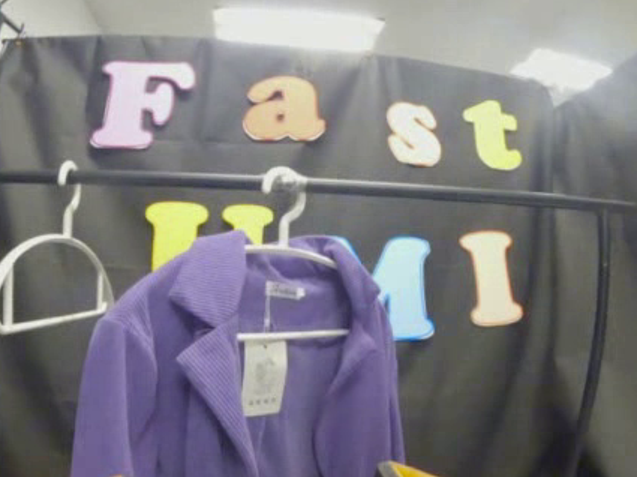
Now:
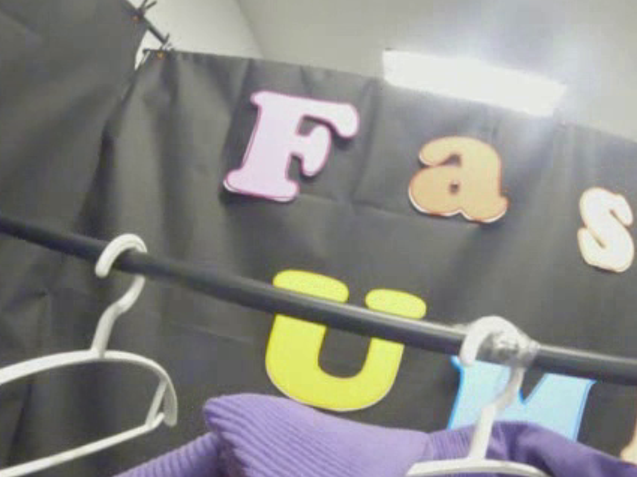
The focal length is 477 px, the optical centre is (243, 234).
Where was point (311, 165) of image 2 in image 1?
[160, 116]
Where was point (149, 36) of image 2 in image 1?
[5, 28]
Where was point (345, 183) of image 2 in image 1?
[190, 126]
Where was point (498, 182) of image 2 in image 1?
[315, 107]
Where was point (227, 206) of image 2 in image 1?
[95, 160]
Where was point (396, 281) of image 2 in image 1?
[245, 198]
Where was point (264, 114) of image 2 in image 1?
[116, 80]
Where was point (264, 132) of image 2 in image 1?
[118, 95]
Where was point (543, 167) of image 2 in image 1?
[353, 91]
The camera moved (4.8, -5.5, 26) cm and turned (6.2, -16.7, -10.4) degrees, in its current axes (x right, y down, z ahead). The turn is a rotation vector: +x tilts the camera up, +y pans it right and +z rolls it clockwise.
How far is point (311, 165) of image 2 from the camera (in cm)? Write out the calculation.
Same point in image 1: (160, 116)
Lens distortion: too large to triangulate
Estimated depth ≈ 114.2 cm
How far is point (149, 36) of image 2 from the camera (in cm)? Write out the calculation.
Same point in image 1: (5, 28)
Lens distortion: too large to triangulate
Estimated depth ≈ 145.1 cm
